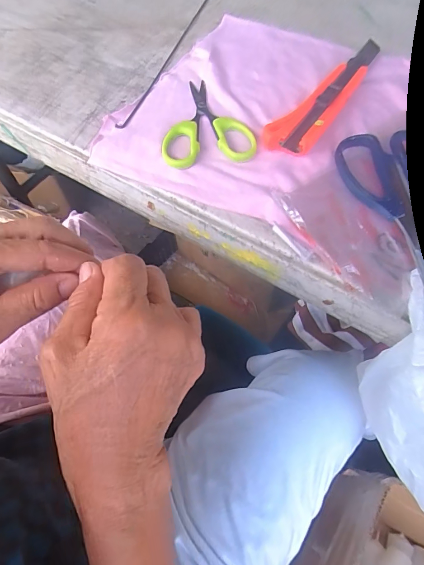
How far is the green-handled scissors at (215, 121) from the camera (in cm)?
30.8
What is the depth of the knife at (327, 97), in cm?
31.7
